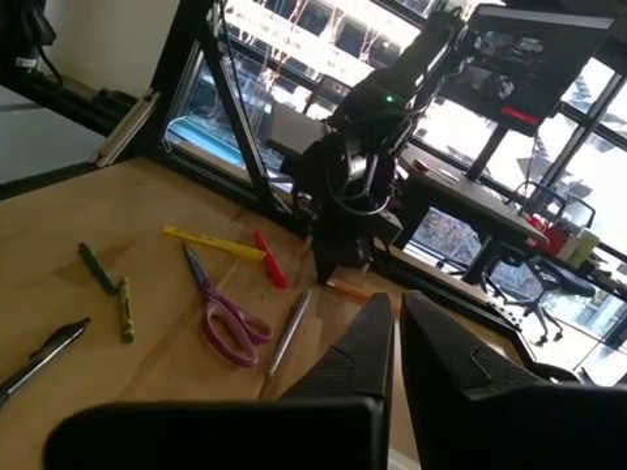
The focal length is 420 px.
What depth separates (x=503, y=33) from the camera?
42.08 inches

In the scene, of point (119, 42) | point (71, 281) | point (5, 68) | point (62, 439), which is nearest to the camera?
point (62, 439)

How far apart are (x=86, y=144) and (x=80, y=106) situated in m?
0.121

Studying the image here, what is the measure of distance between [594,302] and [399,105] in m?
3.664

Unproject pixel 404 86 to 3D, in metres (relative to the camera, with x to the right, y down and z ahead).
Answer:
(0.110, -0.179, 0.500)

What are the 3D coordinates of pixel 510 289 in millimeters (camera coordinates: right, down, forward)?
(1653, 455, 3401)

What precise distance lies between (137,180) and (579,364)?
374.1 centimetres

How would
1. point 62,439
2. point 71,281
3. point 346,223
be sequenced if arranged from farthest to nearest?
point 346,223, point 71,281, point 62,439

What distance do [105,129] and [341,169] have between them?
460 millimetres

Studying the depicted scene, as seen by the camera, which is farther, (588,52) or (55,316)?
(588,52)

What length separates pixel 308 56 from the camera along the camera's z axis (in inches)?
123.72

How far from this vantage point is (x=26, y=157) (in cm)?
54.5

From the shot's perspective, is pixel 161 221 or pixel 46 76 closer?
pixel 161 221

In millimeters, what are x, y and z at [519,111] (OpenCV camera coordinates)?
(506, -304, 993)

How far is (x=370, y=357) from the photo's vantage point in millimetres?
68

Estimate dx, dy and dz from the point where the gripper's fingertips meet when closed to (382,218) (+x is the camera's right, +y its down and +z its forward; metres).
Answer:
(0.072, -0.041, 0.452)

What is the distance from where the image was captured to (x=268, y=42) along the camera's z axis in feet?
10.372

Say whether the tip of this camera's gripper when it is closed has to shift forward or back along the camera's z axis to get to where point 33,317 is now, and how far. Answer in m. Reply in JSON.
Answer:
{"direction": "forward", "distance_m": 0.236}

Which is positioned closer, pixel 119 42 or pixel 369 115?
pixel 369 115

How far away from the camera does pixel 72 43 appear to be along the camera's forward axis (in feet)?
9.978

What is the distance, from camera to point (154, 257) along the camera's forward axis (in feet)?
1.589

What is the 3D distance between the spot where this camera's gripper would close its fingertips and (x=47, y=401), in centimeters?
28.3

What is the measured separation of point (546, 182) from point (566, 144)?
1.031 ft

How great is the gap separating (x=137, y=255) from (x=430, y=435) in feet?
1.490

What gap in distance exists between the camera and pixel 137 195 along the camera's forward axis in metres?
0.590

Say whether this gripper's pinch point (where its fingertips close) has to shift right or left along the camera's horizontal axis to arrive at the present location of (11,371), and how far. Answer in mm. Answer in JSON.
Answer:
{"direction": "left", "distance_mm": 222}

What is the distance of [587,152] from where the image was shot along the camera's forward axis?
303.4 centimetres
